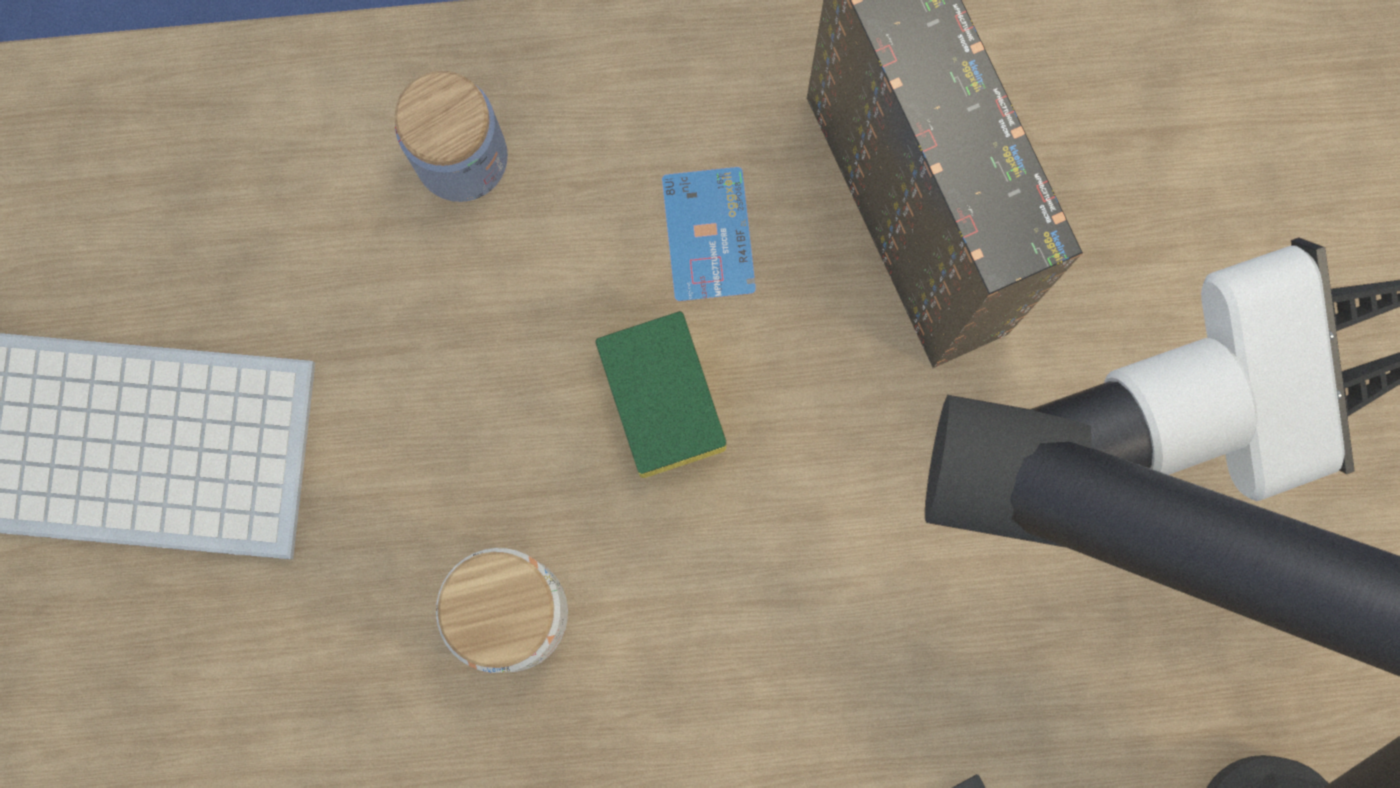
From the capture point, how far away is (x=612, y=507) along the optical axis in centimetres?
139.7

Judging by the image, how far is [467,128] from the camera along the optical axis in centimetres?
131.4

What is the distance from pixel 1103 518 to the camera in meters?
1.026

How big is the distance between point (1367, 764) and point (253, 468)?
0.709 metres

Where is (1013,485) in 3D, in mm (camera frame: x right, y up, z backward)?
(156, -45, -1058)

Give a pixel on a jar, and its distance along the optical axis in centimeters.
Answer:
[451, 136], 131.3 centimeters

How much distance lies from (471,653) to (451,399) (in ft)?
0.640

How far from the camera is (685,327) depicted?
1373mm

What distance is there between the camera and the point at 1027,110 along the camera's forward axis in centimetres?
142.9

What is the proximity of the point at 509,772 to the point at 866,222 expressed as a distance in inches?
16.87

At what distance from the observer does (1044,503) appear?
1.047 m

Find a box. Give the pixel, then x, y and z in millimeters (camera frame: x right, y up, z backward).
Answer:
[938,168], at (126, 120, -1131)

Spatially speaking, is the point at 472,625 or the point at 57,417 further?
the point at 57,417

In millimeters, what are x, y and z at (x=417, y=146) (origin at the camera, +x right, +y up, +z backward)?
(-174, 152, -1313)

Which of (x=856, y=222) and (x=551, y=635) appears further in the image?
(x=856, y=222)

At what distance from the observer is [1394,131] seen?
1.426 metres

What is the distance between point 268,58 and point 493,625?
42.7 cm

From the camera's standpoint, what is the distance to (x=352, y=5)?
2.186 metres
